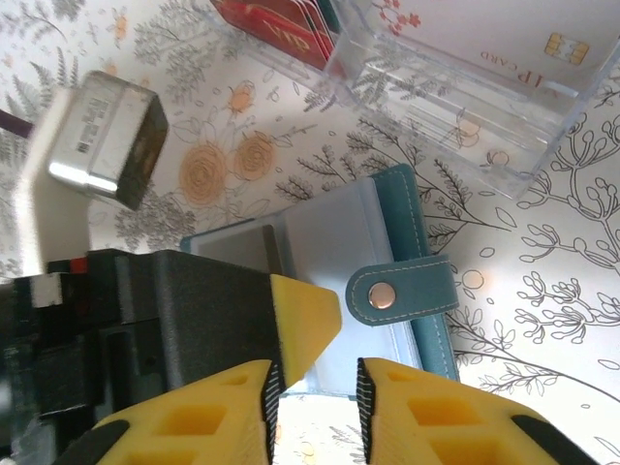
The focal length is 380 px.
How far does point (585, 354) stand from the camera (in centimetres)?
15.2

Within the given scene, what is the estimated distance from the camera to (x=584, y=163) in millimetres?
152

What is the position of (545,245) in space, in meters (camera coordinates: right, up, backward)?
(0.098, -0.006, -0.158)

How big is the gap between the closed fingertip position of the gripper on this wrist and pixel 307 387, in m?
0.113

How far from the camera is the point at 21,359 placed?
0.318ft

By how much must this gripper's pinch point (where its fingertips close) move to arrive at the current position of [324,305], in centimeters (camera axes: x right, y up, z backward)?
(0.3, 0.9, -4.5)

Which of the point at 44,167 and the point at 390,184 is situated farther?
the point at 390,184

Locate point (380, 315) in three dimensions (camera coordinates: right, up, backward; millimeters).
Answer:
(23, -29, -131)

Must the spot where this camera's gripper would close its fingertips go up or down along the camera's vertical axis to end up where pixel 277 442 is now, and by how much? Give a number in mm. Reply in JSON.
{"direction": "down", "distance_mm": 86}

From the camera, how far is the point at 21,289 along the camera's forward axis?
0.101 metres

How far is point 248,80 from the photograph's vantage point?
0.229 m

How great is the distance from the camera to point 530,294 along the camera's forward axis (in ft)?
0.527

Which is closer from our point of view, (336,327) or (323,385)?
(336,327)

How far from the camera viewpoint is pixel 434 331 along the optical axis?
0.159m

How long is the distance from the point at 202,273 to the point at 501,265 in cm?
12.8

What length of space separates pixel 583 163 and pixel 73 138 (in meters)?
0.193

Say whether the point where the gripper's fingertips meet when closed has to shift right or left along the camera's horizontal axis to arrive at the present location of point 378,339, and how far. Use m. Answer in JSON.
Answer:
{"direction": "right", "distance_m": 0.028}

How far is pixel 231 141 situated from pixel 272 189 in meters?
0.044

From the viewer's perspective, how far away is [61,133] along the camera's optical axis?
12.6cm

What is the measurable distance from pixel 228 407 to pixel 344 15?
0.167m

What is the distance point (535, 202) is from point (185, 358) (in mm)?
149

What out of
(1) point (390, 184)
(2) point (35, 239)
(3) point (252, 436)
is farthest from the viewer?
(1) point (390, 184)

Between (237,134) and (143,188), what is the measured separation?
96mm

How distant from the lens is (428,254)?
16.2 centimetres

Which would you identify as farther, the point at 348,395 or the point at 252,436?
the point at 348,395

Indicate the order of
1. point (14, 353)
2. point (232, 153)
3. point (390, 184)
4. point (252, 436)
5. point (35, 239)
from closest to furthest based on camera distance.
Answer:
point (252, 436) < point (14, 353) < point (35, 239) < point (390, 184) < point (232, 153)

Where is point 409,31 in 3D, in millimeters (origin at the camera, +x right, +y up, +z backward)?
(45, 94, -176)
